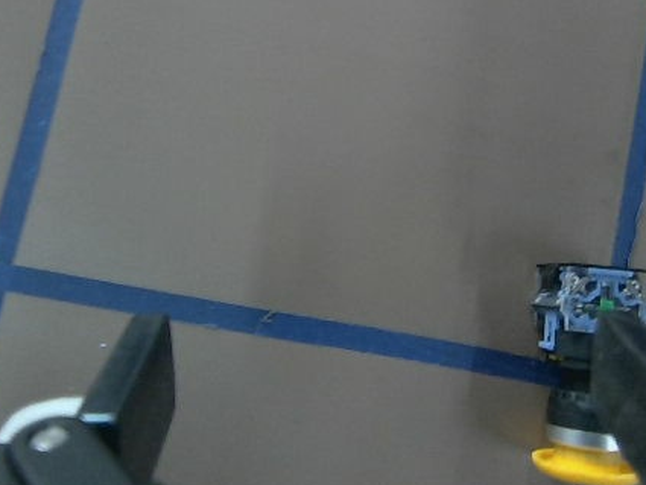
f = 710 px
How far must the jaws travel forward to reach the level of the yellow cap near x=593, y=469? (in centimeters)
That'd be 8.3 cm.
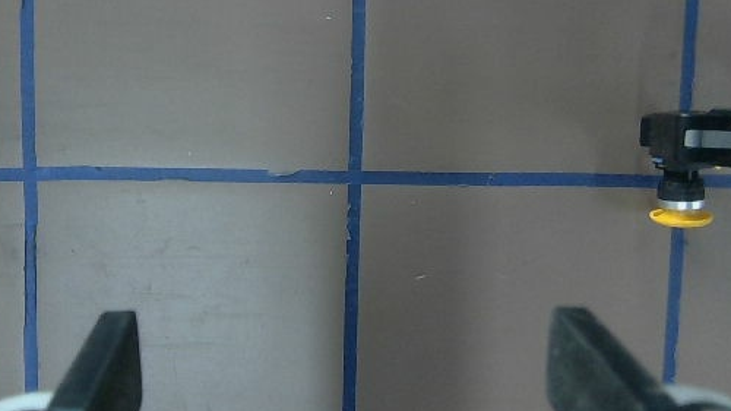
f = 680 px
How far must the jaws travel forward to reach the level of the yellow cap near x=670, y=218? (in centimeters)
That'd be 30.8 cm.
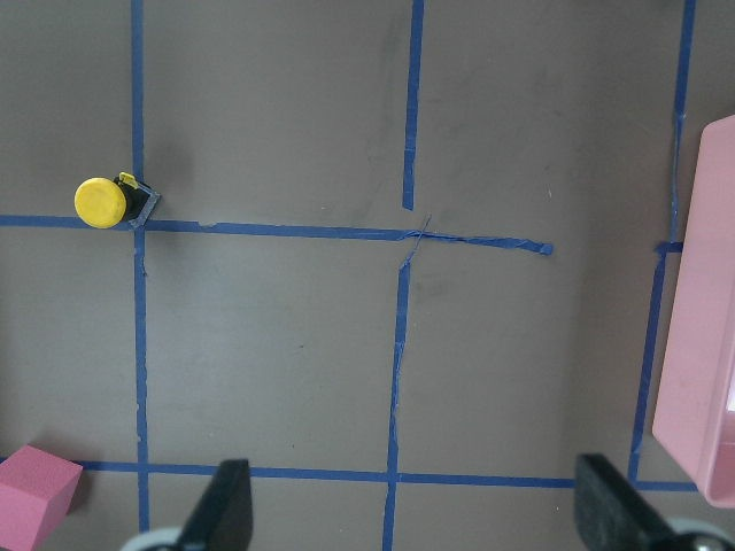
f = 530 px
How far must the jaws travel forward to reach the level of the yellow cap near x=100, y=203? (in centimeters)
That'd be 25.0 cm.
